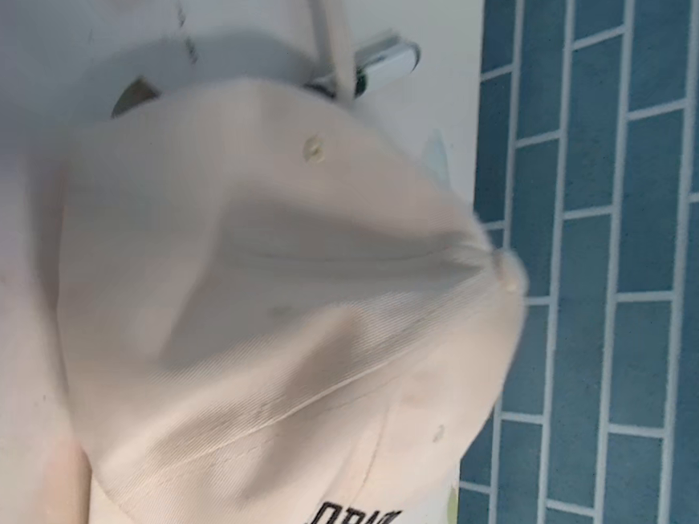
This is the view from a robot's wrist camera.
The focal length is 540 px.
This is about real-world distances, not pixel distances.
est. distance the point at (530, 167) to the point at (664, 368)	17.7 cm
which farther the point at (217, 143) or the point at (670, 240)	the point at (670, 240)
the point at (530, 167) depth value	48.2 cm
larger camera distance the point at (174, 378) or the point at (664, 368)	the point at (664, 368)
